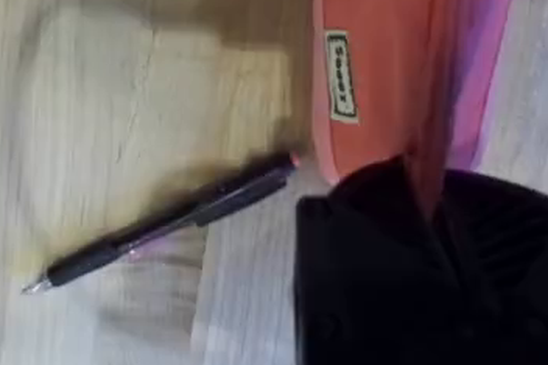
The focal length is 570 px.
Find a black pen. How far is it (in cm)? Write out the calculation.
Pixel: (165, 222)
Edge pixels: (39, 291), (297, 159)
Size in the image = √((297 − 39)² + (291 − 159)²) = 290 px
Actual size ≈ 14.2 cm
Depth = focal length × actual size / size in the image = 570 × 14.2 / 290 = 27.9 cm
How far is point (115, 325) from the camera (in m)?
0.281
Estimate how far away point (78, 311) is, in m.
0.280
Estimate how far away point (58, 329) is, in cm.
28.1
